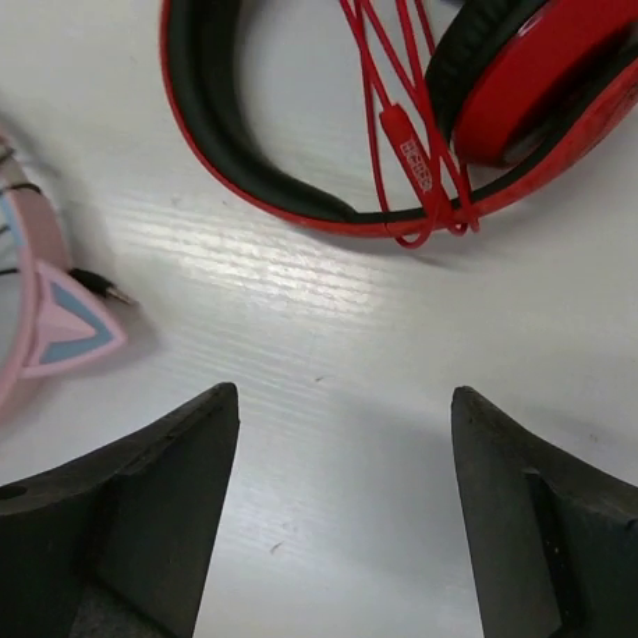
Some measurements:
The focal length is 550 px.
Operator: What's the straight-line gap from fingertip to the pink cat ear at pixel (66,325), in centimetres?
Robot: 14.9cm
